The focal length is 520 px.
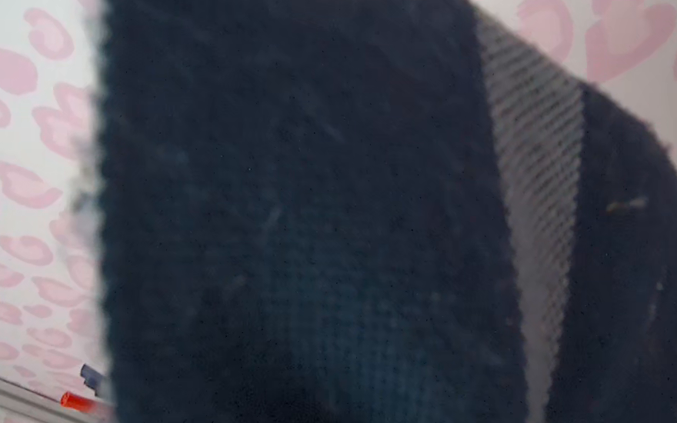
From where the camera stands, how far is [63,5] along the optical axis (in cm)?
44.8

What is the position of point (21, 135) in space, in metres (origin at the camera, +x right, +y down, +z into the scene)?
(-0.295, -0.064, 0.551)

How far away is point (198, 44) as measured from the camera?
2.35 inches

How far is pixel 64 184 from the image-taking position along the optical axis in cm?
58.8

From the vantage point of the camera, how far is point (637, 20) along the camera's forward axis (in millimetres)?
364

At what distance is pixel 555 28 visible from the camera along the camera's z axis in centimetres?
38.1

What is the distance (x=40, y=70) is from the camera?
0.496 m

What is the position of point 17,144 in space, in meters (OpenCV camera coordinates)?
(-0.305, -0.057, 0.560)

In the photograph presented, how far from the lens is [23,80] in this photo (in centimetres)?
50.6

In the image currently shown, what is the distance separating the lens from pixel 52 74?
49.7 centimetres

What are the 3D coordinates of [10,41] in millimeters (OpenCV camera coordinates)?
(-262, -127, 480)

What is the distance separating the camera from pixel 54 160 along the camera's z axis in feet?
1.862
